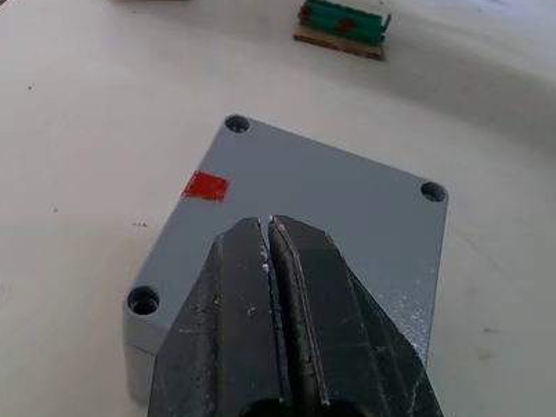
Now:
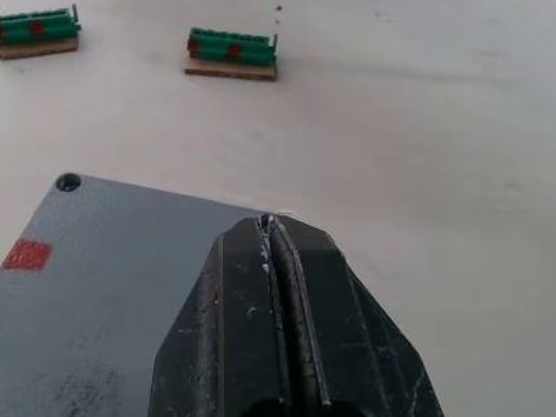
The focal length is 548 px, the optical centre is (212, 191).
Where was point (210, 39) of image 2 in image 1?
[324, 9]
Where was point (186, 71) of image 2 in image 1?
[295, 37]
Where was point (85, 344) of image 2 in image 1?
hidden
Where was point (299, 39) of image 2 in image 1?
[403, 23]
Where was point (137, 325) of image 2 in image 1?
hidden
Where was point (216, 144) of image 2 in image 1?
[326, 113]
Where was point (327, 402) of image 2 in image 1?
on the gripper
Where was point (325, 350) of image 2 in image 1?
on the gripper
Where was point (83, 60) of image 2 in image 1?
[194, 10]
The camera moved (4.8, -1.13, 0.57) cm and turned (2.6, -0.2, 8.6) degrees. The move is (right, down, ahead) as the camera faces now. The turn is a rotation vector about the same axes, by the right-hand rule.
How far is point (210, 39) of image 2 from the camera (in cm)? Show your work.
Same point in image 1: (324, 9)
Lens distortion: small
Corrected for the turn = (324, 9) rotated by (-2.6, 0.2, -8.6) degrees = (298, 21)
Parallax in x = 298 - 210 = 88 px
Pixels from centre = 298 - 212 = 86 px
Depth = (focal length · move right - pixels from centre · move ahead) / parallax = (548 · 4.8 - 86 · 0.57) / 88 = (2630.4 - 49.02) / 88 = 2581.38 / 88 = 29.3 cm
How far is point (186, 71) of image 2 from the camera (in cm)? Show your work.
Same point in image 1: (295, 37)
Lens distortion: small
Corrected for the turn = (295, 37) rotated by (-2.6, 0.2, -8.6) degrees = (274, 53)
Parallax in x = 274 - 186 = 88 px
Pixels from centre = 274 - 212 = 62 px
Depth = (focal length · move right - pixels from centre · move ahead) / parallax = (548 · 4.8 - 62 · 0.57) / 88 = (2630.4 - 35.34) / 88 = 2595.06 / 88 = 29.5 cm
